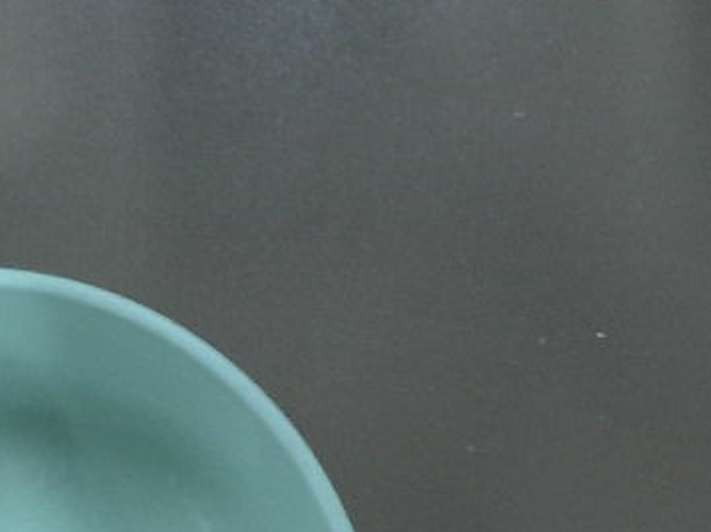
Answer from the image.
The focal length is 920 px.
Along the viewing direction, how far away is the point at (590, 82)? 214 mm
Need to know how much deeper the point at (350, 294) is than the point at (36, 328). 43 mm
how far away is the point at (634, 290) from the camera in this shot 210 mm
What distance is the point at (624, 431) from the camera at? 207 mm
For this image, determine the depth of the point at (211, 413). 167 mm
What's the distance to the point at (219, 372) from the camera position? 157 mm
